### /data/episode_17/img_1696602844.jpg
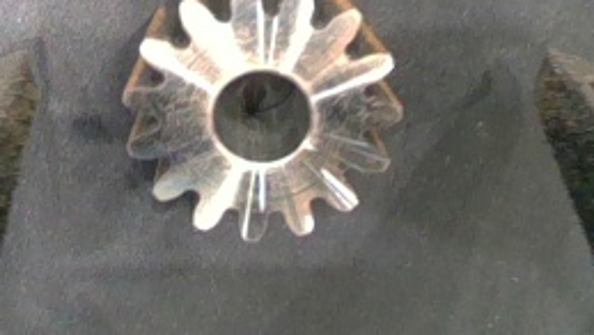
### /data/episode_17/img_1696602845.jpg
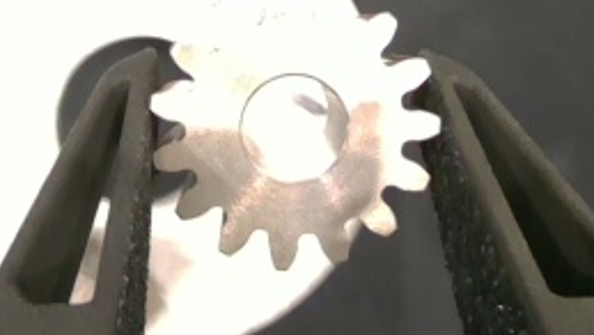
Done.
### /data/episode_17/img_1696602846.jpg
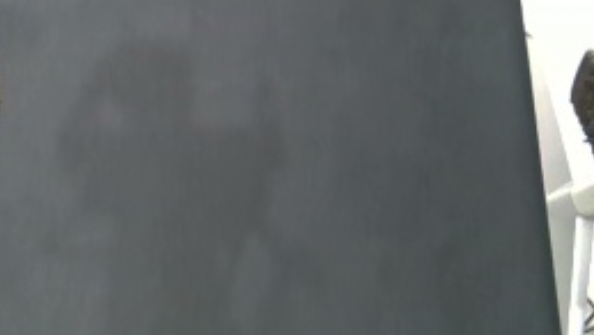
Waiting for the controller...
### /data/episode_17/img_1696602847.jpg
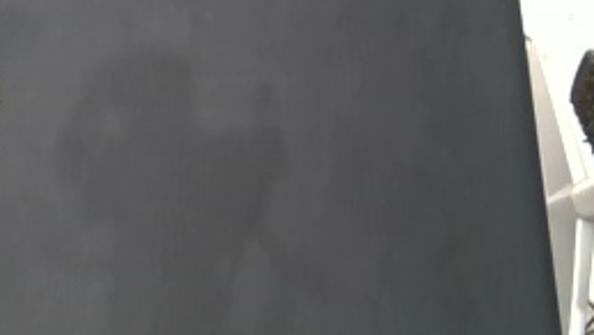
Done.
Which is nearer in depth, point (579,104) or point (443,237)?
Point (579,104), by the look of it.
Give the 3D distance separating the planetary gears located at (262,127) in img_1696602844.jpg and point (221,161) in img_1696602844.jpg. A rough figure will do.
Best guess: 10 millimetres.
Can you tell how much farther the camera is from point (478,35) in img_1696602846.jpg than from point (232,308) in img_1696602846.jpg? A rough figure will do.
About 100 millimetres.
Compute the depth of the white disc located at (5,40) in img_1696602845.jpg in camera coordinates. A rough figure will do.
About 203 millimetres from the camera.
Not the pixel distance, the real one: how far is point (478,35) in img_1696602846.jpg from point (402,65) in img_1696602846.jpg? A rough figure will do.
About 64 millimetres apart.
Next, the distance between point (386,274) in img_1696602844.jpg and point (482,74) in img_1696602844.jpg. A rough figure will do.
I'd say 44 millimetres.
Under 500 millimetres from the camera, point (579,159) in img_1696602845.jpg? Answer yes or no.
Yes.
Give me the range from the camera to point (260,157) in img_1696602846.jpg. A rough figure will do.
Maybe 460 millimetres.
